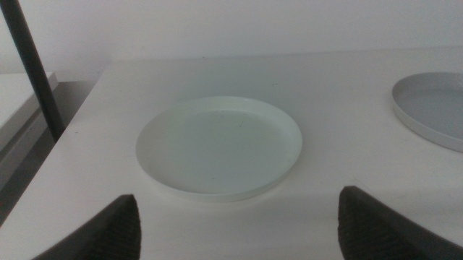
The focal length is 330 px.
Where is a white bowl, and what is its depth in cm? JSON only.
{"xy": [219, 146], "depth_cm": 38.8}
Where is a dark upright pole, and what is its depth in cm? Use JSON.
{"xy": [32, 68], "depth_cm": 37.8}
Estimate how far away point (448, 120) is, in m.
0.424
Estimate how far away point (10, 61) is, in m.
0.619
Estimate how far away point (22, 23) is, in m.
0.357
